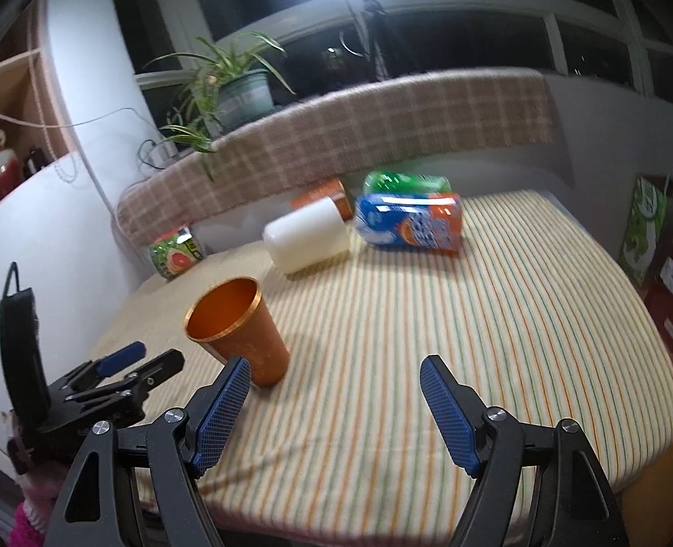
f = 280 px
distance camera the white cup at [306, 240]
Give it in cm. Use a full sentence.

The distance between the camera and the white cup at [306, 240] comes out to 32.3 centimeters.

How far does the camera sit from the orange cup at [239, 330], in cm? Use a full sentence.

From the viewpoint of this photo, the orange cup at [239, 330] is 18.5 centimeters away.

What's farther from the viewpoint: the juice carton at [176, 253] or the green can at [404, 181]? Use a full sentence.

Between the juice carton at [176, 253] and the green can at [404, 181], the object deeper in the scene is the juice carton.

is the spot at [463, 280] behind the tablecloth at [476, 324] depth-wise

yes

Please report the distance between the lens and the spot at [537, 300]. Give it in cm. Tell me briefly.

The depth of the spot at [537, 300] is 21.0 centimeters.

Between the spot at [359, 54] and the orange cup at [239, 330], how far is it, in cm? Use a full sentence.

The orange cup at [239, 330] and the spot at [359, 54] are 115.4 centimeters apart.

